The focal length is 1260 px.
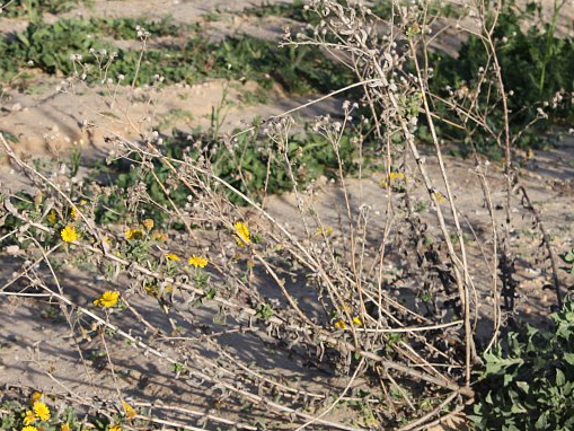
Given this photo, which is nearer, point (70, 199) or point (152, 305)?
point (70, 199)

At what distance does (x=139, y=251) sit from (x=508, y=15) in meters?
4.42

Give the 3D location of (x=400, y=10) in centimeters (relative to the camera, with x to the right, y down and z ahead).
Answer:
(30, -55, 334)

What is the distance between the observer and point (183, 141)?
597 cm

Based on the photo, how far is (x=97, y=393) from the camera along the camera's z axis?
394 cm

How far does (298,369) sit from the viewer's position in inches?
161

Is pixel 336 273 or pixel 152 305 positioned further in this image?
pixel 152 305

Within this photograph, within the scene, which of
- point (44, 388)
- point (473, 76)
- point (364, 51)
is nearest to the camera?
point (364, 51)

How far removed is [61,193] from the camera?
3.19 meters

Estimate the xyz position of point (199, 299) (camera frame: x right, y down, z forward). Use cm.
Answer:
(-23, 22, 340)

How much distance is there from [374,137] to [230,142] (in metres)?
2.59

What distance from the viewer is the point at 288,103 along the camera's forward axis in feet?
21.7

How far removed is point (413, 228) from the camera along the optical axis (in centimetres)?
383

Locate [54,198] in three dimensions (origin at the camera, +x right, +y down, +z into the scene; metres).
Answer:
(-0.61, -0.05, 3.37)

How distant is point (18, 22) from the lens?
748 centimetres

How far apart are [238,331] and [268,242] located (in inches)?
23.4

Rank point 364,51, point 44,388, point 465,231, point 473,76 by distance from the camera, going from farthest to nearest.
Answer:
1. point 473,76
2. point 465,231
3. point 44,388
4. point 364,51

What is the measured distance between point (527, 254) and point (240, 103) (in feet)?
7.13

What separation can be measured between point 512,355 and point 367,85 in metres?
0.89

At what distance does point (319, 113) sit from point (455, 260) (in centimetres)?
319

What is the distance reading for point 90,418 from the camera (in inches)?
149

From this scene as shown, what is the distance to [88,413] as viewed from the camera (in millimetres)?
3763

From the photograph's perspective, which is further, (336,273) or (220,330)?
(220,330)
